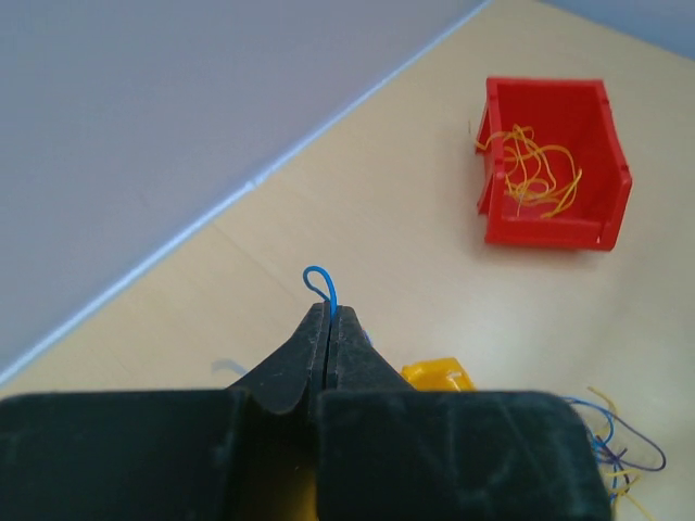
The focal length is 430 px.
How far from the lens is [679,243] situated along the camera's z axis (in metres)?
0.430

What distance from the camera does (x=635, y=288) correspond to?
409 millimetres

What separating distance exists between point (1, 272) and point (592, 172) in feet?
1.804

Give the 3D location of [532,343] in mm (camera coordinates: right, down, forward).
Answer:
(167, 70, 387)

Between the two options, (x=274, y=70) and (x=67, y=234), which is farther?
(x=274, y=70)

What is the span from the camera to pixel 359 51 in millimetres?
508

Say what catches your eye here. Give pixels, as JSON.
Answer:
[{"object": "blue wire", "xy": [320, 280]}]

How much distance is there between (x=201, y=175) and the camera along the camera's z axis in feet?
1.446

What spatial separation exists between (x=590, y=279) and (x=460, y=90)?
0.975ft

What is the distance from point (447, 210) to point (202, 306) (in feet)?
0.907

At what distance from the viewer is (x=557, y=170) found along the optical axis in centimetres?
47.6

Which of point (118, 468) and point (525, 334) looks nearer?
point (118, 468)

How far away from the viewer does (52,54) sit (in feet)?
0.924

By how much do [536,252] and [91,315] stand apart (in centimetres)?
45.5

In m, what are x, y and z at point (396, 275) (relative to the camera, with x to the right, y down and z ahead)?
(0.047, 0.009, 0.429)

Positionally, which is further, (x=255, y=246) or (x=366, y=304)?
(x=255, y=246)

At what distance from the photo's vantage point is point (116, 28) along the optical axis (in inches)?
11.83

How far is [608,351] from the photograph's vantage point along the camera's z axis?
380 millimetres
